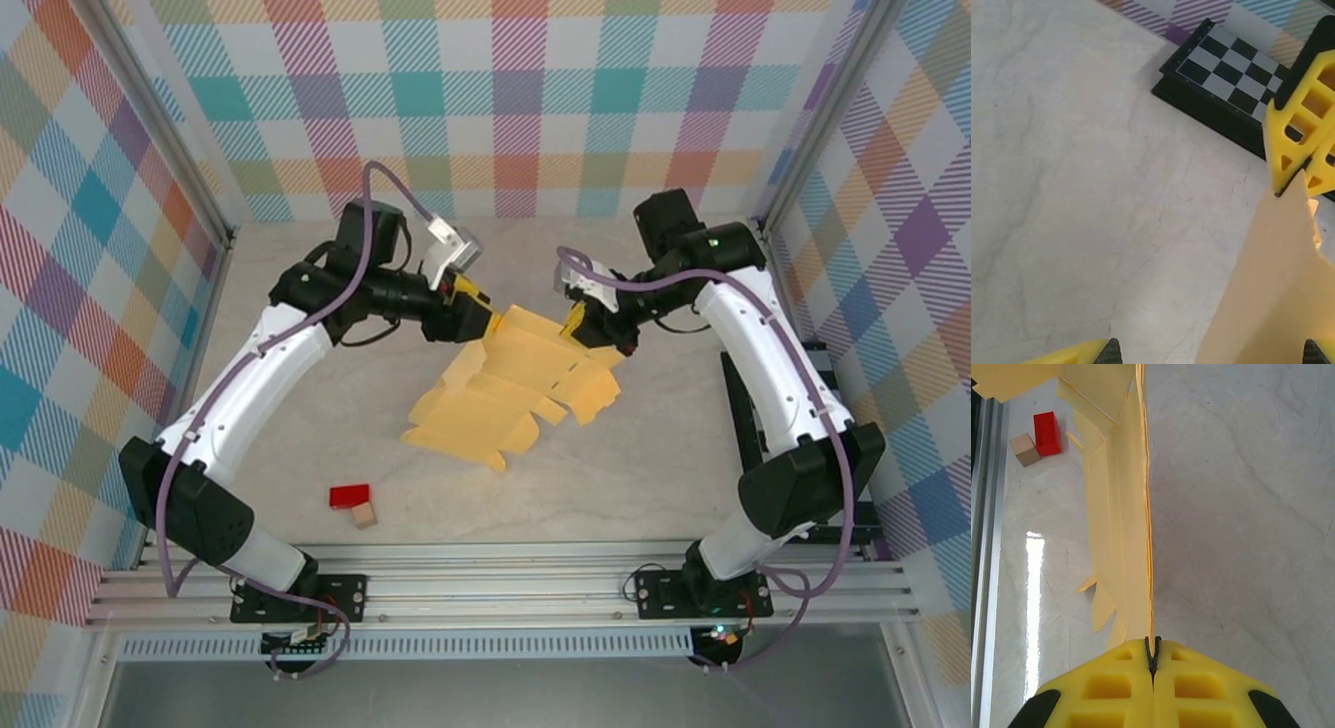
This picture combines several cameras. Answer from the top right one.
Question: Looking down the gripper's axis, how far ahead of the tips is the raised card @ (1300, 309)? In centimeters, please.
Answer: 1.7

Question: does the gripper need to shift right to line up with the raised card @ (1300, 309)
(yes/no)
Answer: Yes

